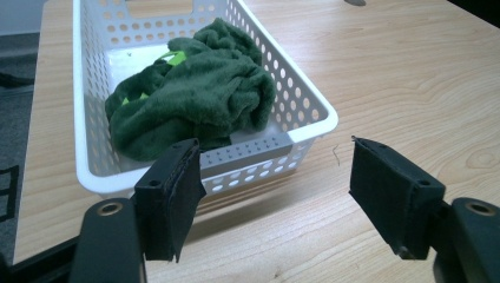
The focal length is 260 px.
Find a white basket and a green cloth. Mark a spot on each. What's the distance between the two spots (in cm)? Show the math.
White basket: pixel (118, 40), depth ≈ 31.8 cm
Green cloth: pixel (203, 98), depth ≈ 17.5 cm
Difference in the image plane ≈ 16.4 cm
Depth difference = 31.8 − 17.5 = 14.3 cm
Straight-line distance = √(difference in the image plane² + depth difference²) = √(16.4² + 14.3²) = 21.8 cm
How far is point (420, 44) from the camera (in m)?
0.439
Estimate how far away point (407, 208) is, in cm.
7.1
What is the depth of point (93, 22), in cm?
29.1
